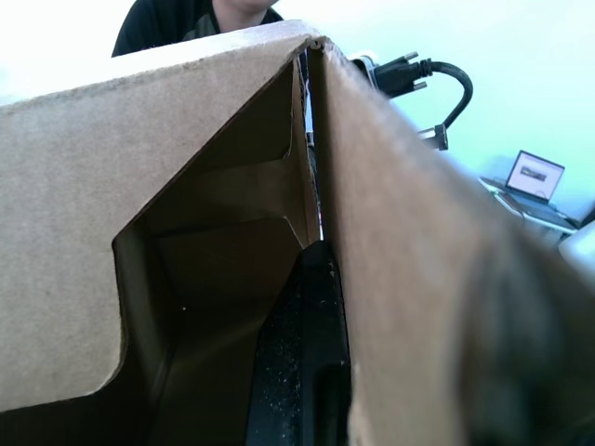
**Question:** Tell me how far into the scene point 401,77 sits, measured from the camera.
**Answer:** roughly 20.9cm

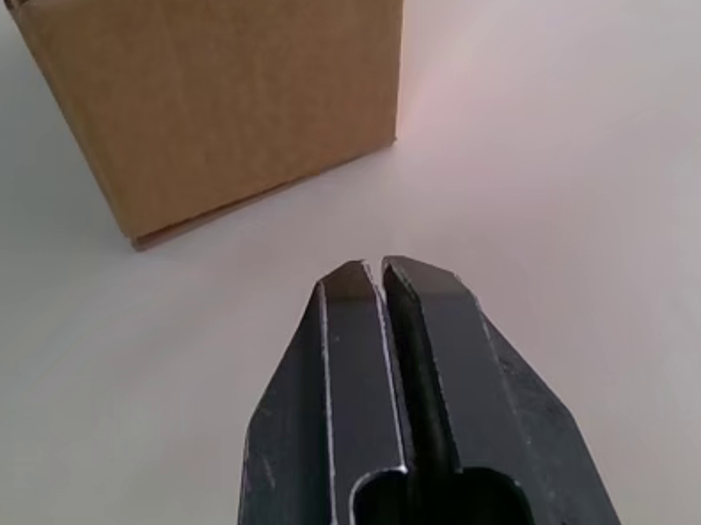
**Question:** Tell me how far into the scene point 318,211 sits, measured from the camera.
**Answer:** roughly 16.2cm

